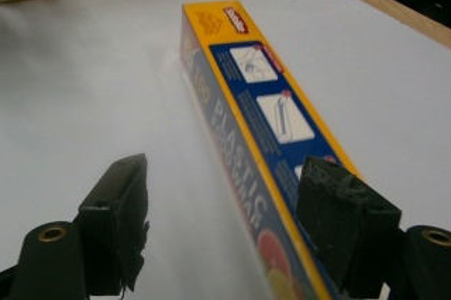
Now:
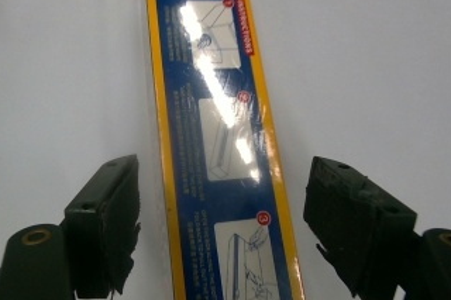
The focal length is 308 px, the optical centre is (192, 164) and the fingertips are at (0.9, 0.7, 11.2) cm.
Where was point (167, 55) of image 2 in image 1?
[226, 77]
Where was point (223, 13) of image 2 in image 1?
[256, 53]
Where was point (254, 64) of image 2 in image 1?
[286, 76]
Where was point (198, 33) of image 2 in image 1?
[243, 64]
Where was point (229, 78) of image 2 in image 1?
[271, 84]
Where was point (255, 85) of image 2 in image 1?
[291, 86]
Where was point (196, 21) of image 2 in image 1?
[240, 58]
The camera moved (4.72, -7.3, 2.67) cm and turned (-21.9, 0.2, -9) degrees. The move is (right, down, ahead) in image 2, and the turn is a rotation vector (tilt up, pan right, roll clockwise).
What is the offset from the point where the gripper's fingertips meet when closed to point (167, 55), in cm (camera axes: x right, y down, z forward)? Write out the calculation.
Same point in image 1: (226, 77)
Lens distortion: small
Corrected for the turn = (226, 77) rotated by (21.9, -0.2, 9) degrees = (259, -65)
Disparity in y = -65 - 55 = -120 px
Pixels from centre = -65 - 164 = -229 px
Depth = (focal length * move down - pixels from centre * move ahead) / disparity = (308 * (-7.3) - (-229) * 2.67) / (-120) = (-2248.4 - (-611.43)) / (-120) = -1636.97 / (-120) = 13.6 cm
Right of the camera = (x - centre x) * depth / focal length = (167 - 192) * 13.6 / 308 = -1.1 cm
Down from the camera = (y - centre y) * depth / focal length = (55 - 164) * 13.6 / 308 = -4.8 cm
From the fingertips = (right, down, depth) - fingertips = (-1.1, -4.8, 13.6) - (0.9, 0.7, 11.2) = (-2.0, -5.5, 2.4) cm
Is that point where the fingertips would close? no
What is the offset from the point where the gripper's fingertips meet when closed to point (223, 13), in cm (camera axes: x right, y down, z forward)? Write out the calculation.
Same point in image 1: (256, 53)
Lens distortion: small
Corrected for the turn = (256, 53) rotated by (21.9, -0.2, 9) degrees = (302, -94)
Disparity in y = -94 - 13 = -107 px
Pixels from centre = -94 - 164 = -258 px
Depth = (focal length * move down - pixels from centre * move ahead) / disparity = (308 * (-7.3) - (-258) * 2.67) / (-107) = (-2248.4 - (-688.86)) / (-107) = -1559.54 / (-107) = 14.6 cm
Right of the camera = (x - centre x) * depth / focal length = (223 - 192) * 14.6 / 308 = 1.5 cm
Down from the camera = (y - centre y) * depth / focal length = (13 - 164) * 14.6 / 308 = -7.2 cm
From the fingertips = (right, down, depth) - fingertips = (1.5, -7.2, 14.6) - (0.9, 0.7, 11.2) = (0.6, -7.9, 3.4) cm
Is that point where the fingertips would close? no
